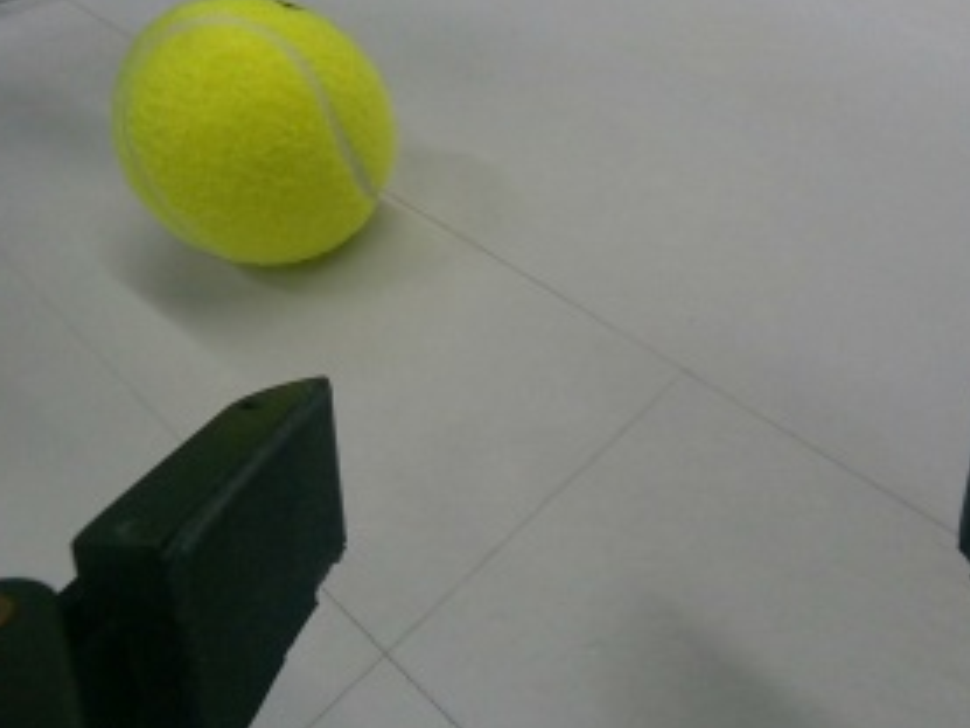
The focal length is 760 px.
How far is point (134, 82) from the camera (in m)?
0.174
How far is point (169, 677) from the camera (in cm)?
6.2
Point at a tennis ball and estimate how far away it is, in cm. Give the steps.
Position in the image: (253, 124)
Opposite edges: (203, 249), (299, 9)
Apparent size = sqrt((299 - 203)^2 + (249 - 9)^2) = 258 px
True size ≈ 6.2 cm
Depth = focal length * true size / apparent size = 760 * 6.2 / 258 = 18.3 cm
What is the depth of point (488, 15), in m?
0.316
